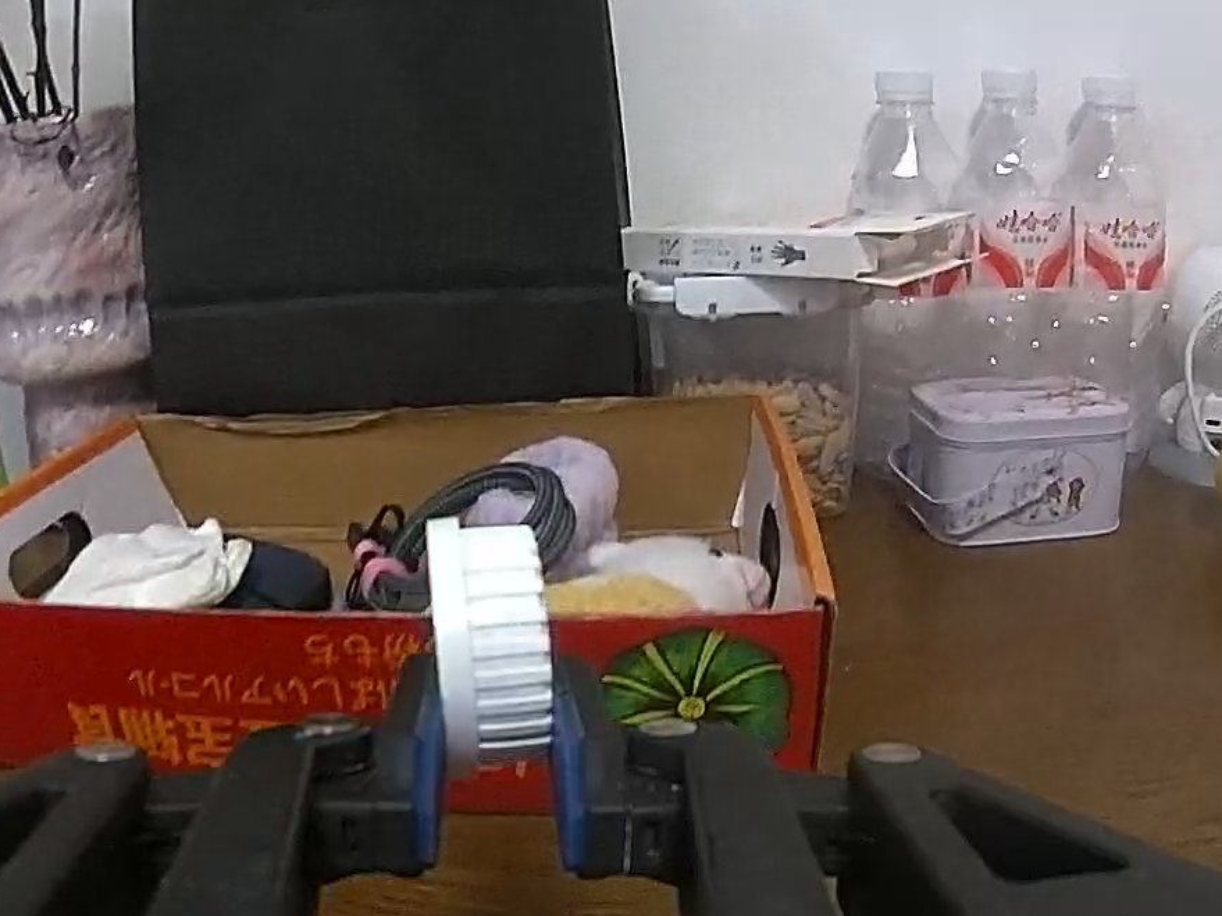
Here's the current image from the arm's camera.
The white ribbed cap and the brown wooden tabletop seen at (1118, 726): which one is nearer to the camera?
The white ribbed cap
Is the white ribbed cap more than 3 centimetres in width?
No
